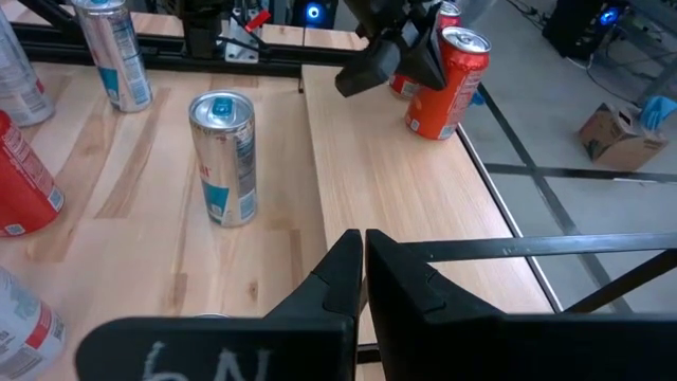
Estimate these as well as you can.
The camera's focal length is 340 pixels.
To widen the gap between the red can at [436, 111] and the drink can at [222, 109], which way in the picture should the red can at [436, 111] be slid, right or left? right
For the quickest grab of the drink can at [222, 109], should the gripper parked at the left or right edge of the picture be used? left
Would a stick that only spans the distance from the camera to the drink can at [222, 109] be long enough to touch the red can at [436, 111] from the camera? no
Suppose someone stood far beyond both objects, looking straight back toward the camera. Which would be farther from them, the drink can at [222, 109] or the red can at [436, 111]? the drink can
